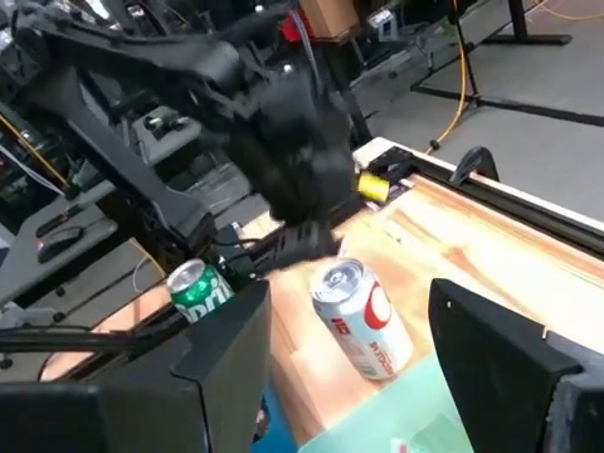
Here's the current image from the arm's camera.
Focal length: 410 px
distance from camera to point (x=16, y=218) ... 3.2 metres
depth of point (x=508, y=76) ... 2.6 metres
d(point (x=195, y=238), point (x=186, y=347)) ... 0.5 metres
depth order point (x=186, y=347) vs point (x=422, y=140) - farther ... point (x=422, y=140)
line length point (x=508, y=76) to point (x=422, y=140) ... 0.8 metres
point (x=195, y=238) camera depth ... 0.6 metres
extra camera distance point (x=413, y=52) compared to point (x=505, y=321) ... 3.4 metres
